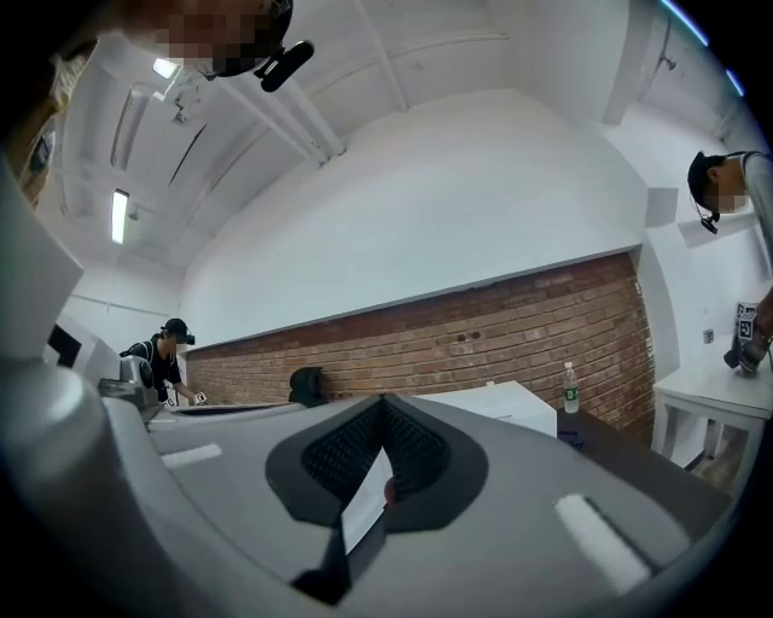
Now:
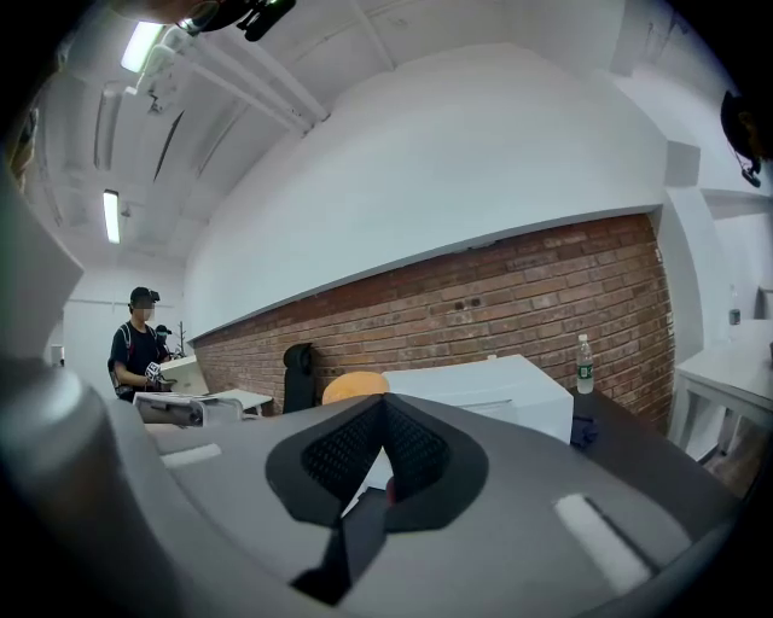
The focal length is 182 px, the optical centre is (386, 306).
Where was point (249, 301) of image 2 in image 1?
[256, 321]
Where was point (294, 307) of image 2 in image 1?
[302, 331]
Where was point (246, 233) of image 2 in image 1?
[257, 254]
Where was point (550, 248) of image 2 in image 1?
[540, 287]
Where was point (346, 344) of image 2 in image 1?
[355, 370]
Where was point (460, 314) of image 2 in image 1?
[462, 345]
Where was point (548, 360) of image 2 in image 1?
[539, 385]
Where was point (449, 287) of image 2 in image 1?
[453, 322]
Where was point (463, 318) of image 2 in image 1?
[464, 348]
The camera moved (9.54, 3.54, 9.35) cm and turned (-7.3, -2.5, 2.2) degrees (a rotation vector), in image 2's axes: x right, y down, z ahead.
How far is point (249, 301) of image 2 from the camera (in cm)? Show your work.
Same point in image 1: (256, 321)
Lens distortion: too large to triangulate
Estimated depth ~ 121.3 cm
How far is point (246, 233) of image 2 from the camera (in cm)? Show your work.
Same point in image 1: (257, 254)
Lens distortion: too large to triangulate
Estimated depth ~ 130.7 cm
